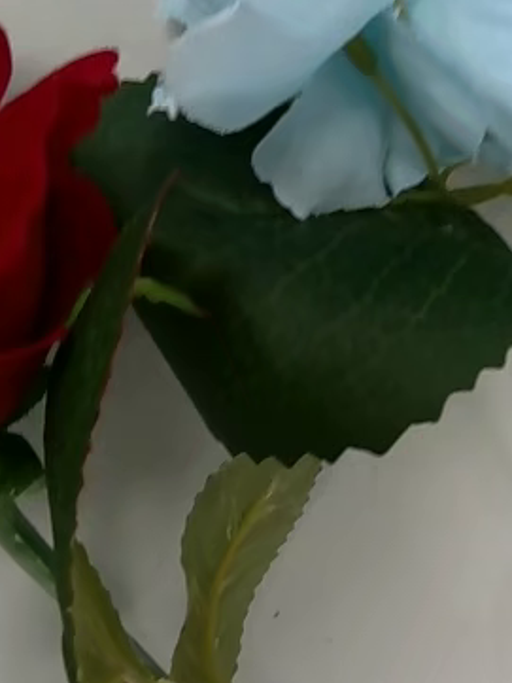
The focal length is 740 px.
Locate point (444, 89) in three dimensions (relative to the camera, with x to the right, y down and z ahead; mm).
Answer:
(27, -36, 102)

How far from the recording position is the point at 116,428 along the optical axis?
0.494 ft

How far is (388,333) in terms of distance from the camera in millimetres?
106

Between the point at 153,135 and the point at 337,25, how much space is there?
51 mm

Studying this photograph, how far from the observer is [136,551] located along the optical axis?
15.5 centimetres

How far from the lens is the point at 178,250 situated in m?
0.121

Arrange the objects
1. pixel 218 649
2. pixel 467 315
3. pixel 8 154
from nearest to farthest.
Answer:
pixel 8 154 < pixel 467 315 < pixel 218 649

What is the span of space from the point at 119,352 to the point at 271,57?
80 millimetres

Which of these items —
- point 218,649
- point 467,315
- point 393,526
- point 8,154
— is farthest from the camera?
point 393,526

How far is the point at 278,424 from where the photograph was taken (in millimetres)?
113

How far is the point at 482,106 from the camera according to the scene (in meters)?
0.099

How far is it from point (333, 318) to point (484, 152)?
0.116ft

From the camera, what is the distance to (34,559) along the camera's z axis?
0.145 m

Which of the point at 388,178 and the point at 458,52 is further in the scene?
the point at 388,178

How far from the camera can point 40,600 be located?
0.150 metres

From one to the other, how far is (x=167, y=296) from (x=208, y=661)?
0.060m

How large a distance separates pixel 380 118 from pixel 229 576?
80mm

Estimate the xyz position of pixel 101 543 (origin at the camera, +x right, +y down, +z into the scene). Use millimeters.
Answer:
(-31, 40, 152)

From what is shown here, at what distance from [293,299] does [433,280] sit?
2.1cm

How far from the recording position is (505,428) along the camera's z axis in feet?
0.588

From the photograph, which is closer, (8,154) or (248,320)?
(8,154)

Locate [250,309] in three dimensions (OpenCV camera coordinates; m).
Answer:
(-0.001, -0.005, 0.114)
